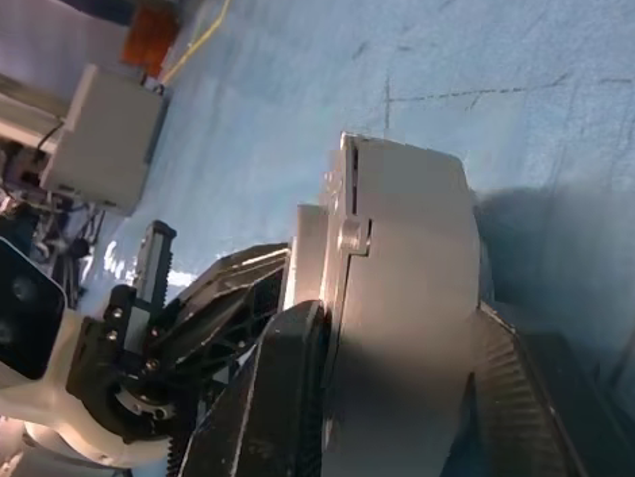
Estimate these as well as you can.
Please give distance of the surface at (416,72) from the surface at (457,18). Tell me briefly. Around 2.6 centimeters, point to point.
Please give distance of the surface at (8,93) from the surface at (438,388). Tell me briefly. Around 98.1 centimeters, point to point.
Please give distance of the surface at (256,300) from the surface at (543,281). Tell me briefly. Around 8.5 centimeters, point to point.
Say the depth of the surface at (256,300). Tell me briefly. The surface at (256,300) sits about 16.8 centimeters away.
